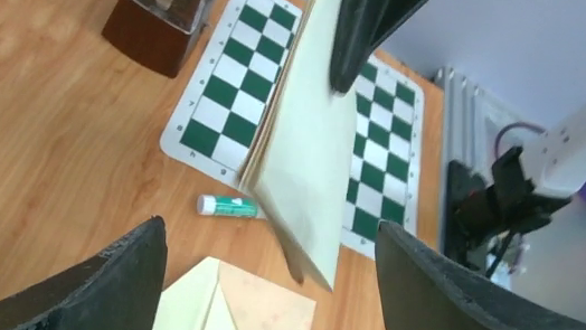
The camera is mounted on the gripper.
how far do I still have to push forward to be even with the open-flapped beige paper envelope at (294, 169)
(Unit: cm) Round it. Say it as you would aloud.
One centimetre

